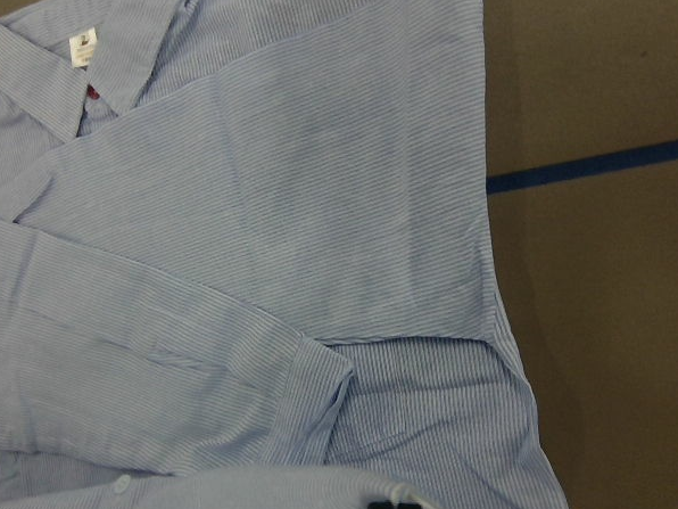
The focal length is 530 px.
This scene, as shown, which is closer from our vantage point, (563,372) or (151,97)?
(563,372)

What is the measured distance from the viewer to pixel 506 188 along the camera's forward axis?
11.62 inches

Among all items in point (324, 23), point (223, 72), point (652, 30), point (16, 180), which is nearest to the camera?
point (652, 30)

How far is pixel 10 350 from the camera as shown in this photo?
0.428m

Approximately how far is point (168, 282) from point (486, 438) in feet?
0.760

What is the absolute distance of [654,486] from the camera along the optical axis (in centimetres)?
27.6

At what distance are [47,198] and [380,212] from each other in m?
0.265

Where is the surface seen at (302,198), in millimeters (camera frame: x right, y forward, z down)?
(-23, 331, -35)

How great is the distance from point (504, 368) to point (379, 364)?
73mm

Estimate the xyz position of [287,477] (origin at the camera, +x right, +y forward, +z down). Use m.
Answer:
(-0.021, 0.214, 0.090)

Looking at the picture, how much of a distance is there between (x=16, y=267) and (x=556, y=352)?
1.312ft

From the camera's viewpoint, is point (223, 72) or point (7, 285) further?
point (7, 285)

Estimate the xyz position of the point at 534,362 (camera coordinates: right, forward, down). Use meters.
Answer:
(0.109, 0.293, 0.061)

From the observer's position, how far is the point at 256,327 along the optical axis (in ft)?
1.137

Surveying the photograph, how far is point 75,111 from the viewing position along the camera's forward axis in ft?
1.293

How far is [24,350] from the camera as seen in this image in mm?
423

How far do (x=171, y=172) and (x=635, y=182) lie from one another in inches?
11.39

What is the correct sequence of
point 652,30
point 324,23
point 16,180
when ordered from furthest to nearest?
point 16,180 > point 324,23 > point 652,30

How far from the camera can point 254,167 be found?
34.2 cm

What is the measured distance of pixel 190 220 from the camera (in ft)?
1.191

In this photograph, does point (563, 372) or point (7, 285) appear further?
point (7, 285)

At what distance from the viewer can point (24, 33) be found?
41.0 centimetres

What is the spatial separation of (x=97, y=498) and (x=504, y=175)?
0.267 meters
